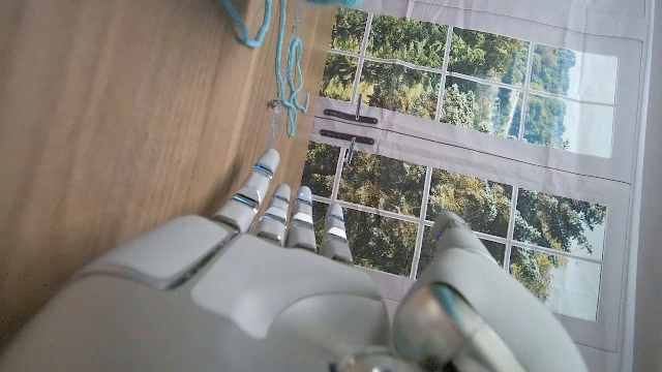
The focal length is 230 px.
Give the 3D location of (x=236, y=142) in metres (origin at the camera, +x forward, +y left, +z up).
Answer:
(0.179, 0.077, 0.037)

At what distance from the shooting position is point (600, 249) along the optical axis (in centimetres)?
50.3

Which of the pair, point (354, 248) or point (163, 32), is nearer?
point (163, 32)

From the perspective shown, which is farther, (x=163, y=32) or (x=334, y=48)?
(x=334, y=48)

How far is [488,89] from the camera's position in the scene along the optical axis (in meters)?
0.544

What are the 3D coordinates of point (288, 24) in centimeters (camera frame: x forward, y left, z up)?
(24.1, 4.9, 16.5)

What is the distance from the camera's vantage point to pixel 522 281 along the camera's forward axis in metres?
0.501

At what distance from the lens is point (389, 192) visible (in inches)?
20.18

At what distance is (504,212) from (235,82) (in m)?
0.582

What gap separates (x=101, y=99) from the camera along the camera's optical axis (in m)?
0.077

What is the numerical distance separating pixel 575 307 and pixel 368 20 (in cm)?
76.4

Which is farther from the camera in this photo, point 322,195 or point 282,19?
point 322,195

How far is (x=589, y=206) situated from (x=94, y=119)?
2.570 ft

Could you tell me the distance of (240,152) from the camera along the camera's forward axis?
0.620 feet

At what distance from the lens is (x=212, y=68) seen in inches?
5.22

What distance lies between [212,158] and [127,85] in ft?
0.223

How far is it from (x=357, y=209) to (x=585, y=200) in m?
0.513

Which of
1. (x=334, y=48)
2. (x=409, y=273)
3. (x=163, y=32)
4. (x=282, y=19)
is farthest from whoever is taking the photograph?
(x=334, y=48)

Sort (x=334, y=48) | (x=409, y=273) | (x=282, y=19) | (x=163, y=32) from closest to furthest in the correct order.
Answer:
(x=163, y=32) → (x=282, y=19) → (x=409, y=273) → (x=334, y=48)

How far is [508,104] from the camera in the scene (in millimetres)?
541

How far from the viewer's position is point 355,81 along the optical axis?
0.545 meters

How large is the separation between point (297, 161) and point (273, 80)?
19.9 centimetres

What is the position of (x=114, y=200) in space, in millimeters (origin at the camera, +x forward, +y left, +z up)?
(88, 85, -2)
